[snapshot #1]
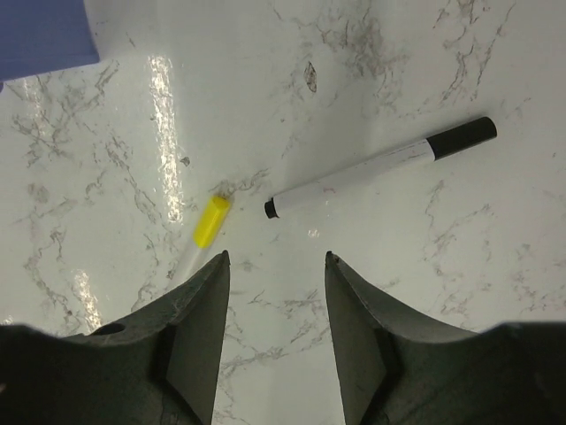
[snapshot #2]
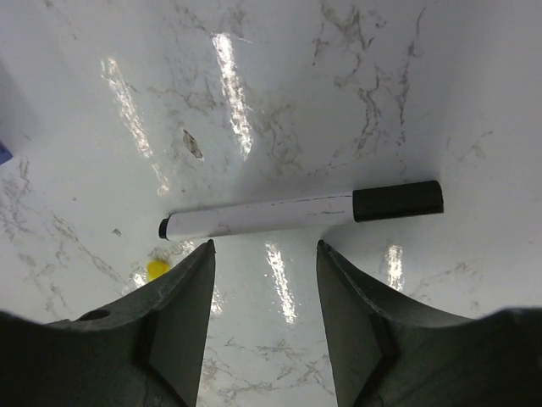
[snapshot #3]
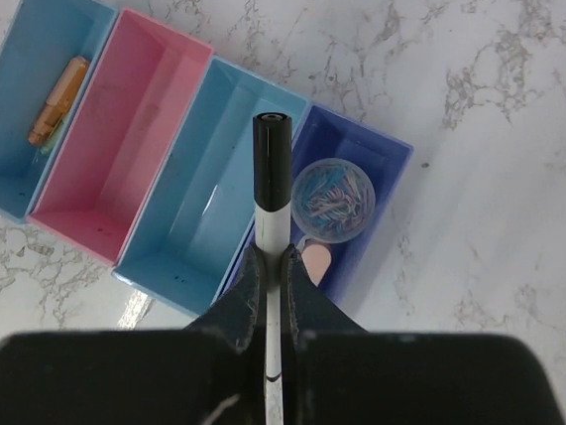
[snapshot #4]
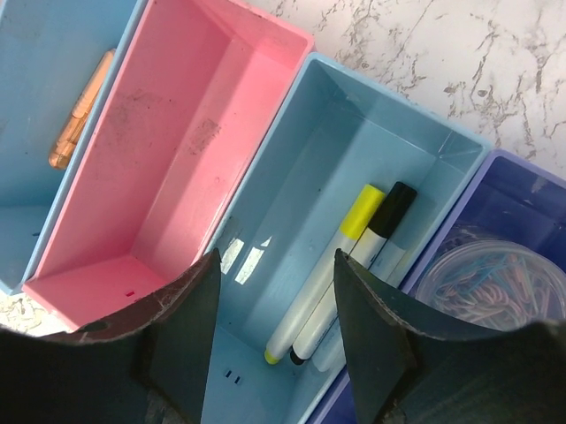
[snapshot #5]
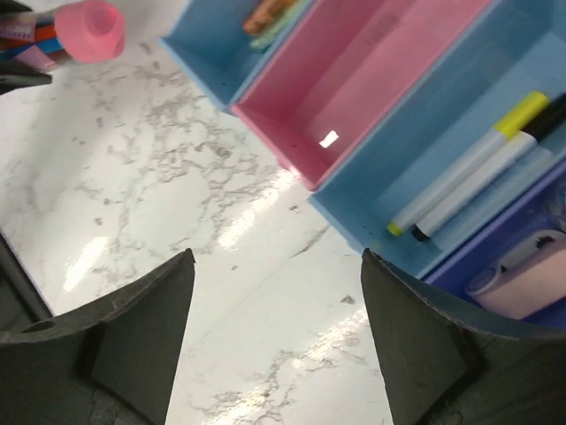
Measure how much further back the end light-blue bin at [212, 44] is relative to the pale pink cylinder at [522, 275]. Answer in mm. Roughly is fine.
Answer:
Around 70 mm
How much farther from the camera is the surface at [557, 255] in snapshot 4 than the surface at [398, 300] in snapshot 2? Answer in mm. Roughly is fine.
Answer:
87 mm
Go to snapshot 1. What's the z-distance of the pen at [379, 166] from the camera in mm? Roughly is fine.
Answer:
Around 179 mm
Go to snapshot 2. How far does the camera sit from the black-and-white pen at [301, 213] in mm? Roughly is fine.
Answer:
Around 138 mm
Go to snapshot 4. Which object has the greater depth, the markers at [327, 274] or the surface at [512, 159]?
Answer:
The markers at [327, 274]
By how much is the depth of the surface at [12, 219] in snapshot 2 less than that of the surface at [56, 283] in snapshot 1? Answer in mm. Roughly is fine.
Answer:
40 mm
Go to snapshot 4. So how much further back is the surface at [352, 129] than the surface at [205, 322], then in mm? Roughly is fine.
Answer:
Around 77 mm
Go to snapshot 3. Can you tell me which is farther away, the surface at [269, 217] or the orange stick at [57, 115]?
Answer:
The orange stick at [57, 115]
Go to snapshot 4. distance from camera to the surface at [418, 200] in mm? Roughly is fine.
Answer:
Around 180 mm
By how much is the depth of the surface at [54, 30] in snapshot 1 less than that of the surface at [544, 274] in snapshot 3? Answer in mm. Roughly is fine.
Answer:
176 mm
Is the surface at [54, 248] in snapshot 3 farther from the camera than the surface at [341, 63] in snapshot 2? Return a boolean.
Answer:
True
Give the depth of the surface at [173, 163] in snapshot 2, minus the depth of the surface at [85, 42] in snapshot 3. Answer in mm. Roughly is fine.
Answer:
-193 mm
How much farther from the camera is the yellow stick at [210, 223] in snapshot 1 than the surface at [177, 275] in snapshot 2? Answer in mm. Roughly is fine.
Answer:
96 mm
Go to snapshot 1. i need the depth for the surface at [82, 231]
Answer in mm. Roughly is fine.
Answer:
Around 219 mm
